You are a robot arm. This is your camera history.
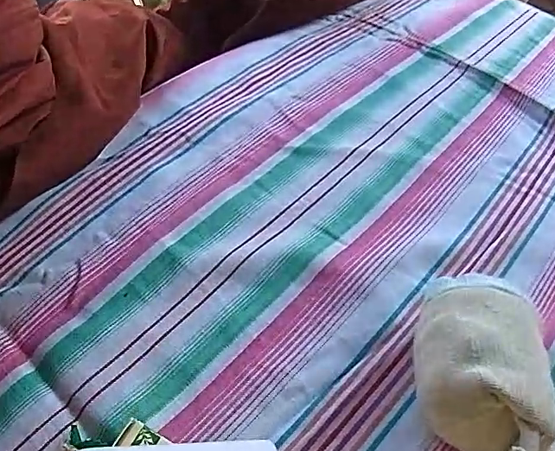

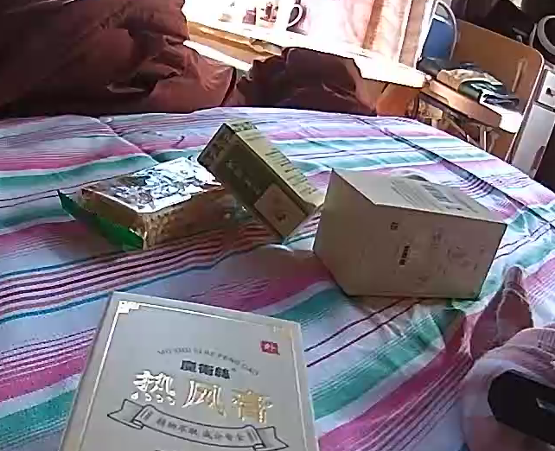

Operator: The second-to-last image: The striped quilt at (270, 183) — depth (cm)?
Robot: Depth: 28.9 cm.
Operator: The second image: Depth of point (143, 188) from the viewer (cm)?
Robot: Point (143, 188) sits about 28.5 cm away.
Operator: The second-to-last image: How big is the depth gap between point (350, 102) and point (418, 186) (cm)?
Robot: Roughly 4.8 cm farther from the camera.
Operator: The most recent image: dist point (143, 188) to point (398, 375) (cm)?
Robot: 16.4 cm or so.
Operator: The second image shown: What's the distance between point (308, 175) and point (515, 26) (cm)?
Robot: Close to 240.1 cm.
